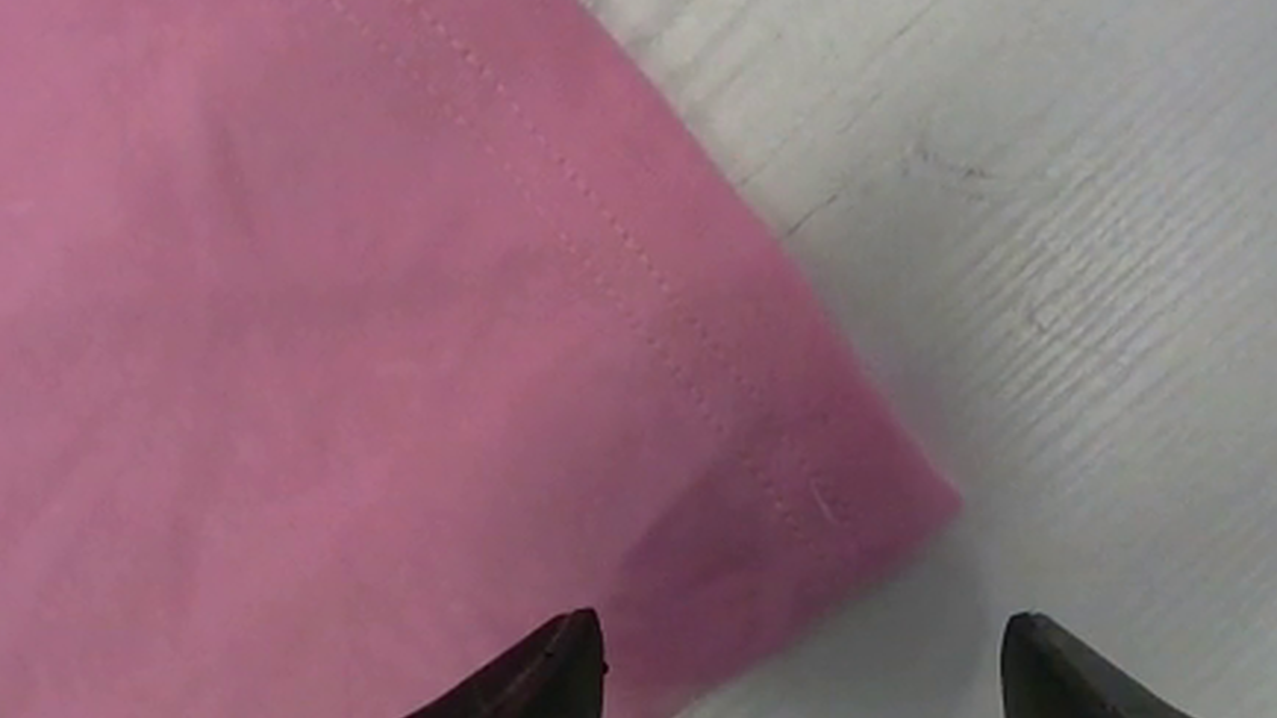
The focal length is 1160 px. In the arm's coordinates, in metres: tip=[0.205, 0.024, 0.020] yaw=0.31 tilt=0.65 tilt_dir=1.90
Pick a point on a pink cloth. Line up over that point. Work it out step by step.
Pink cloth: pixel (322, 333)
Going straight down, the gripper lands at: (803, 614)
Offset right in the picture ≈ -0.063 m
Offset up in the picture ≈ 0.039 m
Picture right, in the arm's axes = (cos(yaw), sin(yaw)) = (cos(0.31), sin(0.31)) = (0.952, 0.305)
Picture up, in the arm's axes = (-sin(yaw), cos(yaw)) = (-0.305, 0.952)
Move = offset right × picture right + offset up × picture up = -0.063 × (0.952, 0.305) + 0.039 × (-0.305, 0.952) = (-0.072, 0.018) m
Target = tip + move = (0.205, 0.024) + (-0.072, 0.018) = (0.133, 0.042) m
Length of the move = √((-0.072)² + 0.018²) = 0.074 m
Lined up before moving (within 0.02 m)? 0.074 ≥ 0.02, so no
